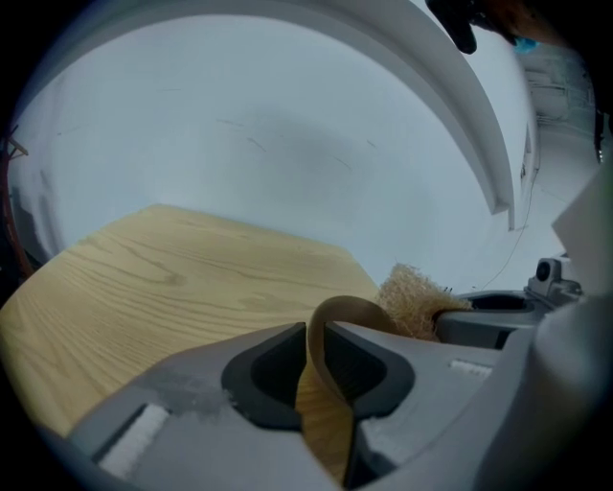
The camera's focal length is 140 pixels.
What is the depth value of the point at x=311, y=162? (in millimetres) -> 329 millimetres
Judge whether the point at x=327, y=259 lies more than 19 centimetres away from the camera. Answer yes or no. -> yes
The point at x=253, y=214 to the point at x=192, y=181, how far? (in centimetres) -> 18 centimetres
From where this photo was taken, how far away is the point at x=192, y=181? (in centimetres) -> 29 centimetres
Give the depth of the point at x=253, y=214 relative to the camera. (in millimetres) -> 366 millimetres
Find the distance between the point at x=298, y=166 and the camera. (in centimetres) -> 33 centimetres
